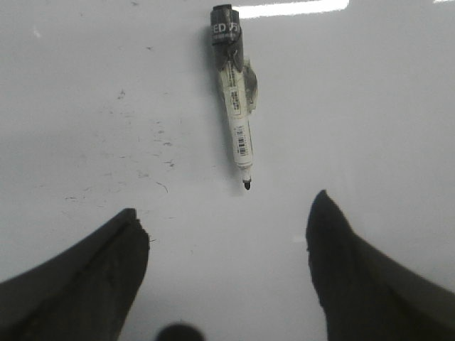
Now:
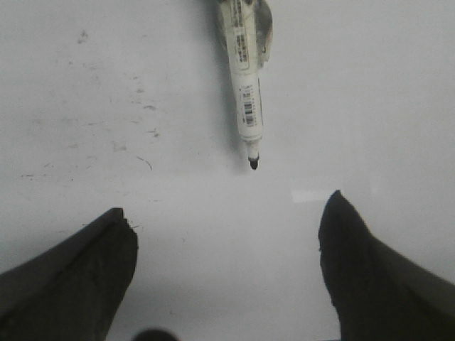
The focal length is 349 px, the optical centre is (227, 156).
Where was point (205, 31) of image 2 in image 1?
[209, 89]
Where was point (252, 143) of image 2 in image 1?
[244, 168]
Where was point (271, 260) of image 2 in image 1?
[264, 269]
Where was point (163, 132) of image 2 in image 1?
[177, 162]
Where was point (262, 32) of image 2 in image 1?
[250, 89]
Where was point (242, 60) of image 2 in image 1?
[235, 108]
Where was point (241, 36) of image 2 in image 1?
[234, 92]
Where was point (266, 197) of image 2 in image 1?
[258, 214]
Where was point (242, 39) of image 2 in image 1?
[235, 94]
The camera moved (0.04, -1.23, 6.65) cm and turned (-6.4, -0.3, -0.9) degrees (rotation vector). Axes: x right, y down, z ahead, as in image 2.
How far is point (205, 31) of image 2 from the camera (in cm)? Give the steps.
Match in image 1: (209, 89)
Lens distortion: small
Corrected for the turn = (209, 89) rotated by (6.4, 0.3, 0.9) degrees = (212, 47)
Parallax in y = 47 − 31 = 16 px
Pixels from centre = 47 − 156 = -109 px
Depth = (focal length × move down − pixels from centre × move ahead) / parallax = (349 × (-1.23) − (-109) × 6.65) / 16 = (-429.27 − (-724.85)) / 16 = 295.58 / 16 = 18.5 cm
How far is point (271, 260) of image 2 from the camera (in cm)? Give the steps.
Match in image 1: (264, 269)
Lens distortion: small
Corrected for the turn = (264, 269) rotated by (6.4, 0.3, 0.9) degrees = (263, 228)
Parallax in y = 228 − 260 = -32 px
Pixels from centre = 228 − 156 = 72 px
Depth = (focal length × move down − pixels from centre × move ahead) / parallax = (349 × (-1.23) − 72 × 6.65) / (-32) = (-429.27 − 478.8) / (-32) = -908.07 / (-32) = 28.4 cm
